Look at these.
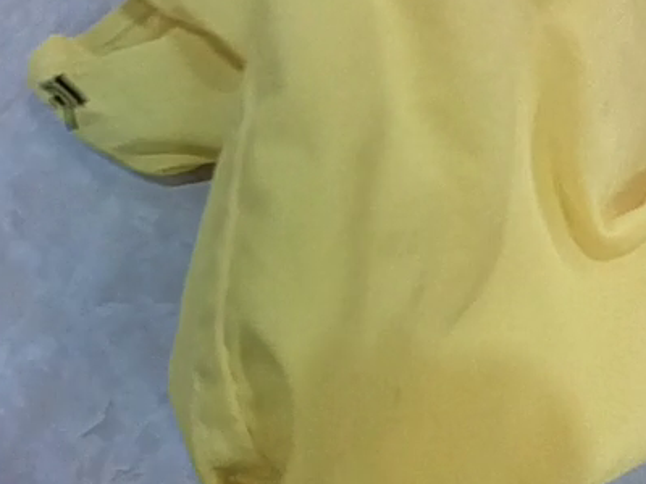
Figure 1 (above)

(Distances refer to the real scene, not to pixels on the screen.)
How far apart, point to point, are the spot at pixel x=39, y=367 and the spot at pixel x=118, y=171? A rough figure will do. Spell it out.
Five inches.
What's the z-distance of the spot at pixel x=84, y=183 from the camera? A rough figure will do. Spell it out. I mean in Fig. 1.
Eleven inches.
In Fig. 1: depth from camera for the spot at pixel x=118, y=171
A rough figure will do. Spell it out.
Eleven inches.
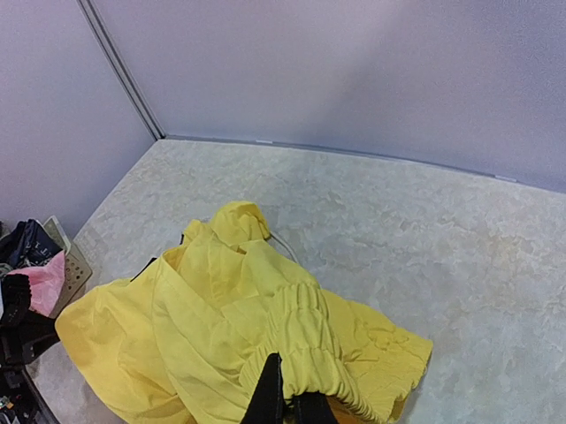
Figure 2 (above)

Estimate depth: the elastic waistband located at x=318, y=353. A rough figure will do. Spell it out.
Three inches.
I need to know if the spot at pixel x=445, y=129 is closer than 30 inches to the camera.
Yep.
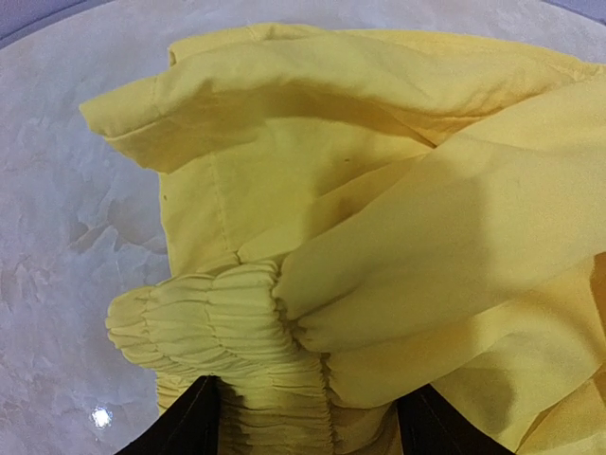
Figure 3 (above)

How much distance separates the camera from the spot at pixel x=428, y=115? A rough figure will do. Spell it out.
Three inches.
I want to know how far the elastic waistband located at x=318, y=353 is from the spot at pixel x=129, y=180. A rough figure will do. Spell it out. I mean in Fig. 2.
Thirty-one inches.
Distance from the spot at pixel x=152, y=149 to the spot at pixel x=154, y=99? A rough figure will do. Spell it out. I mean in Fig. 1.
One inch.
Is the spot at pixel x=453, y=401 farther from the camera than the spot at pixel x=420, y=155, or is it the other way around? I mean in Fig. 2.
The spot at pixel x=420, y=155.
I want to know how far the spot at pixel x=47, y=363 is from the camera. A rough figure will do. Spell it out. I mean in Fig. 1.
Ten inches.
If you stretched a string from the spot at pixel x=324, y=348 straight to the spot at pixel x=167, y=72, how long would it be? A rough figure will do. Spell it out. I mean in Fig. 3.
Three inches.
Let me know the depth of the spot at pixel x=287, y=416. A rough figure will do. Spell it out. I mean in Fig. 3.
Three inches.
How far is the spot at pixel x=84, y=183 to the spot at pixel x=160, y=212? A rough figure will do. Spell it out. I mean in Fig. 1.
Two inches.
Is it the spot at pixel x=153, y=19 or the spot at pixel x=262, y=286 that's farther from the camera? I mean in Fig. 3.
The spot at pixel x=153, y=19.
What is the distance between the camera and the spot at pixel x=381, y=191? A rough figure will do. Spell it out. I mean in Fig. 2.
Nineteen inches.
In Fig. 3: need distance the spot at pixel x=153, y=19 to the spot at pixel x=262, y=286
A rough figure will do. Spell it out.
Five inches.
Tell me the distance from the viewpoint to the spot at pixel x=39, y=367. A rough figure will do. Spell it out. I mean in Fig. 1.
Ten inches.
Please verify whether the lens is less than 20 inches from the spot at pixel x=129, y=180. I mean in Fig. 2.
Nope.
